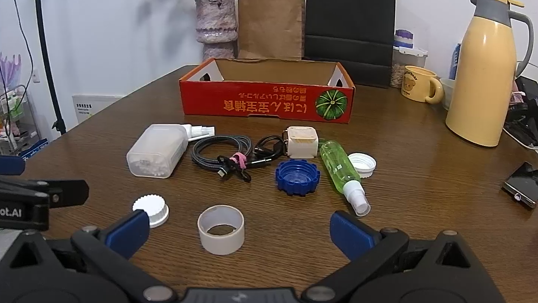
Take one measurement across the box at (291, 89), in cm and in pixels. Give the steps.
True span ≈ 32.5 cm
Endpoints: (179, 83), (353, 93)
Span in pixels = √((353 - 179)² + (93 - 83)²) = 174 px
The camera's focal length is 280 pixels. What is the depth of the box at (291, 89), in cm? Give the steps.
Depth = focal length · true span / span in pixels = 280 · 32.5 / 174 = 52.3 cm
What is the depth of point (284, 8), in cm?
75.0
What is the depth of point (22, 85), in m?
1.37
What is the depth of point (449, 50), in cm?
67.4
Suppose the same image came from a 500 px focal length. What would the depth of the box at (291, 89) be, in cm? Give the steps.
Depth = focal length · true span / span in pixels = 500 · 32.5 / 174 = 93.4 cm
